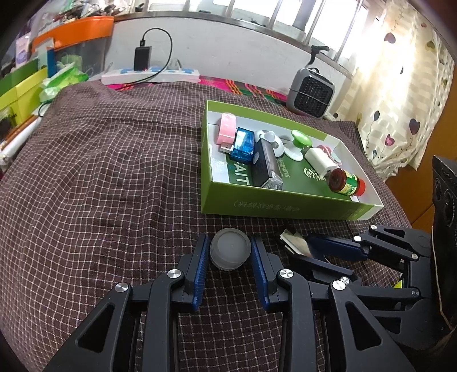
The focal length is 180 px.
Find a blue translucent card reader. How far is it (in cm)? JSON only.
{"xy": [243, 144], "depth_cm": 18.2}
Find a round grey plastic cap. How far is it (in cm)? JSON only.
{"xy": [230, 252], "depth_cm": 11.1}
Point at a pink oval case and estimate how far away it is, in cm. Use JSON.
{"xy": [227, 127], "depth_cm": 18.4}
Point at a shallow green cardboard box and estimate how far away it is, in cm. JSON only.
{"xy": [280, 205], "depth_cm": 13.3}
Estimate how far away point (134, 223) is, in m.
0.12
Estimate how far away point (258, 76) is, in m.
0.49
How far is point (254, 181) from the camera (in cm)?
15.9
